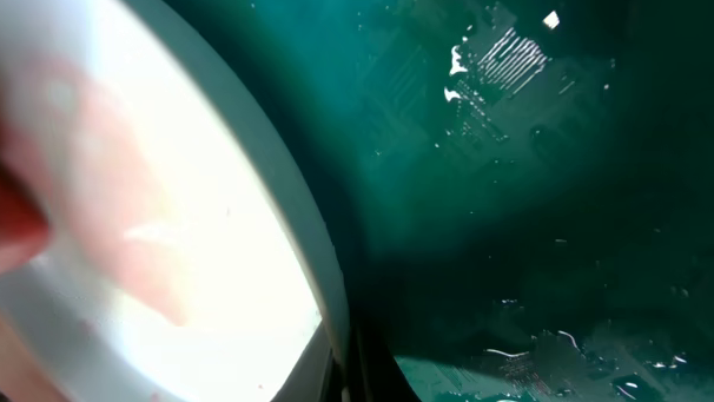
Compare the depth of the point at (184, 136) and the point at (387, 142); which is closer to the camera?
Looks like the point at (387, 142).
Compare the depth of the point at (363, 316) and the point at (515, 8); which is closer to the camera?
Looks like the point at (515, 8).
Compare the depth of the point at (594, 331) and the point at (185, 327); which is closer to the camera?
Looks like the point at (594, 331).
How far does the point at (640, 282) lie from the point of view of this shot?
It's 62 millimeters away.
Tell me the distance between the point at (185, 327) and the point at (184, 136).
Estimated: 73 millimeters.
